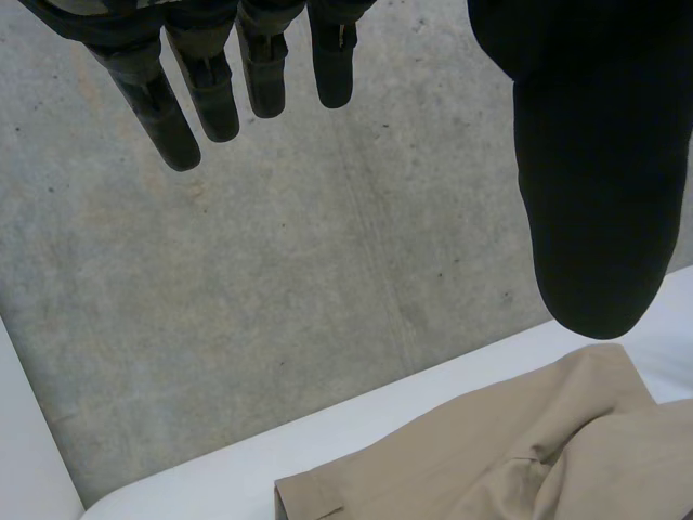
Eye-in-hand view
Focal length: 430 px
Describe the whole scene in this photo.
A black robotic hand reaches in from the top of the view, with four slim fingers at the left and a thick rounded black part at the right. Below it is a grey floor, and a piece of beige fabric lies on a white surface along the bottom. Another white edge shows at the lower left.
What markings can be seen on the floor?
The floor has a mottled look with small dark specks and faint streaks.
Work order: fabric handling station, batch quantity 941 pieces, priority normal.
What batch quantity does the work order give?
941 pieces
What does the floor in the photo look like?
It is a bare grey floor that looks like concrete.
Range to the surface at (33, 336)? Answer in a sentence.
In camera coordinates, the surface at (33, 336) has a depth of 63.2 centimeters.
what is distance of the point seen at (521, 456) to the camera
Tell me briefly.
The depth of the point seen at (521, 456) is 39.3 centimeters.
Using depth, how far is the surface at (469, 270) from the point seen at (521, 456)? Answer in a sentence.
The actual distance between the surface at (469, 270) and the point seen at (521, 456) is close to 41.4 centimeters.
